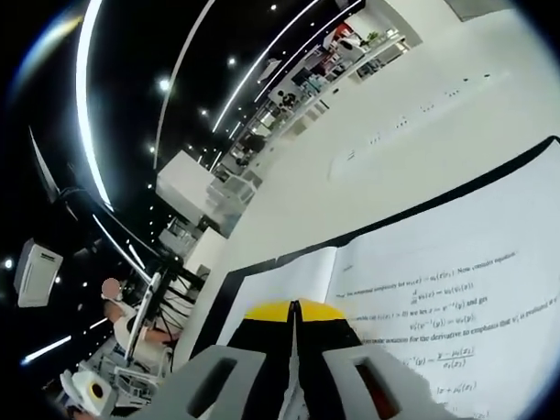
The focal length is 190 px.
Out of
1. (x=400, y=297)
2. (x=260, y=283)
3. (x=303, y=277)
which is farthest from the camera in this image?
(x=260, y=283)

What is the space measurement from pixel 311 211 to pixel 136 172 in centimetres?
451.5

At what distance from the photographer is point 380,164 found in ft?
0.60

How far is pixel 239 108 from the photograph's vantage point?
14.946 feet

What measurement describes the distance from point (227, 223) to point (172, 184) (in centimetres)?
160.7

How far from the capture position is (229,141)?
4.80m

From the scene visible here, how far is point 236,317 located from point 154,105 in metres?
3.70

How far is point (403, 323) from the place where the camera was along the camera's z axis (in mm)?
64

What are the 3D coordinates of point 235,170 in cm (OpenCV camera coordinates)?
(-111.3, -98.7, 464.2)

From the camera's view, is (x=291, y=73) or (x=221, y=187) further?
(x=291, y=73)

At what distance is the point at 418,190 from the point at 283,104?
5271 millimetres

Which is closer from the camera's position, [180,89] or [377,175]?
[377,175]

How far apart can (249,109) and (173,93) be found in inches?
89.01

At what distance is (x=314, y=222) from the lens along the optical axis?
223mm

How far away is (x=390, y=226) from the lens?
11.0 cm

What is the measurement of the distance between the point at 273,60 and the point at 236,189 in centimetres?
399.5

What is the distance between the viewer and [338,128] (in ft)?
1.34

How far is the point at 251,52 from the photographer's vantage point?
3323mm

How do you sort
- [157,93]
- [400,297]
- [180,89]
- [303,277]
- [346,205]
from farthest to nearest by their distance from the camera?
[180,89] → [157,93] → [346,205] → [303,277] → [400,297]

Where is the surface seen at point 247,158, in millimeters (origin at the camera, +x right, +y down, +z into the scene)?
(-824, -1285, 4651)

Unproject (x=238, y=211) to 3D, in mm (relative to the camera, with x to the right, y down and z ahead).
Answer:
(-805, 24, 3729)

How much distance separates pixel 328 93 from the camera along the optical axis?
5.850 feet

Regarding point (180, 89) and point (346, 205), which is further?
point (180, 89)
